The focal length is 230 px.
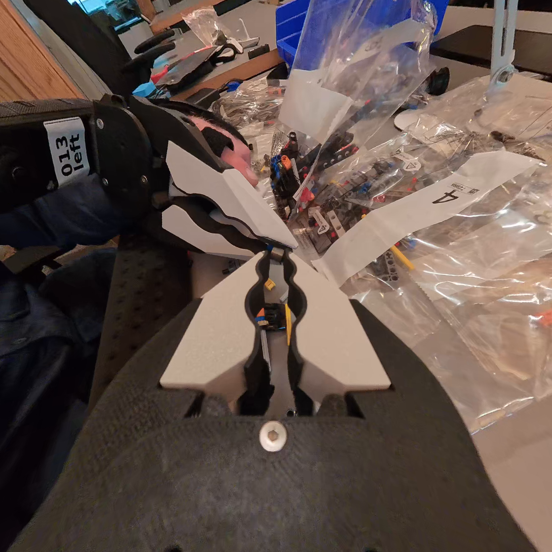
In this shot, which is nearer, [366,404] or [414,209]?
[366,404]

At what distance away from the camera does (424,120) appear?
24.6 centimetres

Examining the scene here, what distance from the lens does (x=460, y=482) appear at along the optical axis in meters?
0.05

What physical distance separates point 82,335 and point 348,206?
16.96 inches

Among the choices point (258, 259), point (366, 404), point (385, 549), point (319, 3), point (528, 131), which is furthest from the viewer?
point (528, 131)

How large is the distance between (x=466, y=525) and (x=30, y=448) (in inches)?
16.74

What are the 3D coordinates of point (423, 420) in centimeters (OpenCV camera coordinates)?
(3.6, 3.5, 5.6)

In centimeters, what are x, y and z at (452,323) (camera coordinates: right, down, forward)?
(13.2, 3.5, 17.3)

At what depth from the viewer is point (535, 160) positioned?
0.17m

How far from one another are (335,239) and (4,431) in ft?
1.29

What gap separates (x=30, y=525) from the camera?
0.135ft

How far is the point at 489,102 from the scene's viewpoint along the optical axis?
27.3cm

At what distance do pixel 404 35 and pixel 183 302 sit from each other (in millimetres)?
475

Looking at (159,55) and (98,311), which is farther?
(159,55)

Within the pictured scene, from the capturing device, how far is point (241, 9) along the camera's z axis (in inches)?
47.68

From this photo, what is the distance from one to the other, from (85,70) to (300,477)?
559.1cm

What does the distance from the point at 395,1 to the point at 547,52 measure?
0.23 metres

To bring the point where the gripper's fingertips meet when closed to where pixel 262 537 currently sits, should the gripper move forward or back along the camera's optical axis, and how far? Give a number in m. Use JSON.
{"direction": "back", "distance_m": 0.115}

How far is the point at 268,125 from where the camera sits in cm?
42.0

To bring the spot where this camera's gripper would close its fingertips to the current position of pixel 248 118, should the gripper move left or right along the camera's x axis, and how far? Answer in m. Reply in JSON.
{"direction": "left", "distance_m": 0.051}

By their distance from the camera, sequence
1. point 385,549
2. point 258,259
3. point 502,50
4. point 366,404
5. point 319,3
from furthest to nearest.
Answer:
point 502,50, point 319,3, point 258,259, point 366,404, point 385,549

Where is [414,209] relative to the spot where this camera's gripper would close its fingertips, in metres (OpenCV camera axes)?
(0.117, -0.042, 0.045)

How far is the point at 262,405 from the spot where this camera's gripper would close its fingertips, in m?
0.12

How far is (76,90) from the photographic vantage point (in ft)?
1.91

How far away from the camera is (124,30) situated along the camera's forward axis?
4066 millimetres

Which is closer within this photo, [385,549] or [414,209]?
[385,549]

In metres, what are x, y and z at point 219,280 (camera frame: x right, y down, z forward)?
(-0.063, 0.005, 0.260)
